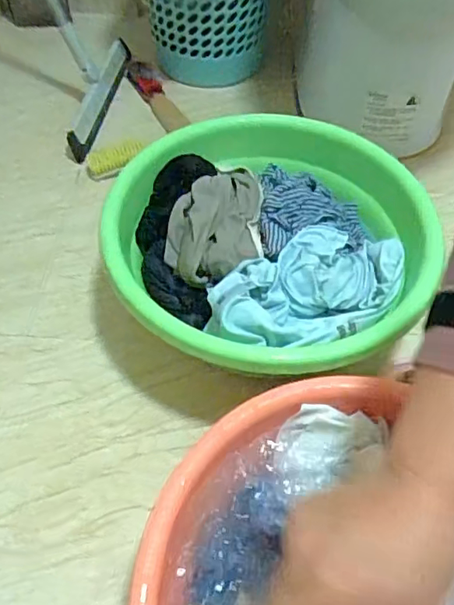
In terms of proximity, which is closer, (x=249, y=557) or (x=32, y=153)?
(x=249, y=557)

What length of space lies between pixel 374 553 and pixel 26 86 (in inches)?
36.79

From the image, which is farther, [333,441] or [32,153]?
[32,153]

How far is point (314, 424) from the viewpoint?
48.2 cm

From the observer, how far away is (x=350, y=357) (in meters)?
0.501

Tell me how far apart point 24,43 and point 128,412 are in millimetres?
791

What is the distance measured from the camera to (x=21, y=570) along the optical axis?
0.509 meters

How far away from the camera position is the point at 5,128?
0.866 m

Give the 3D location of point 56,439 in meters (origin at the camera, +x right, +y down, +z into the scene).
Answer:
(-0.177, 0.142, 0.579)

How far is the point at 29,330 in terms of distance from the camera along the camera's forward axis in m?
0.660

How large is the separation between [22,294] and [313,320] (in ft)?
1.202

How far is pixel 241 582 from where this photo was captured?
428 millimetres

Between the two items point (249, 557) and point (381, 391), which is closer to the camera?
point (249, 557)

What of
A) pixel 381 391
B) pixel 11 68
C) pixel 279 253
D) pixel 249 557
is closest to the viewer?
pixel 249 557

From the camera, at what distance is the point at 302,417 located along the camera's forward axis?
48.3cm

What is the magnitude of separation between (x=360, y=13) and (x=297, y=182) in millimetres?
281

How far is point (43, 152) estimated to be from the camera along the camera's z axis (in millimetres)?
833

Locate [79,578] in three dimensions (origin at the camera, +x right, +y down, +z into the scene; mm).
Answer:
(-133, 248, 506)

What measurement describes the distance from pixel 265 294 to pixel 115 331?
0.665 feet

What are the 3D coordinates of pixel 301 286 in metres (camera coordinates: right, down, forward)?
(0.079, -0.017, 0.574)

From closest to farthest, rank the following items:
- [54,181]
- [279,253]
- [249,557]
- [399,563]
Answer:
[399,563]
[249,557]
[279,253]
[54,181]

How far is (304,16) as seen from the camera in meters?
0.871

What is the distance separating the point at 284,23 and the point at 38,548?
32.16 inches
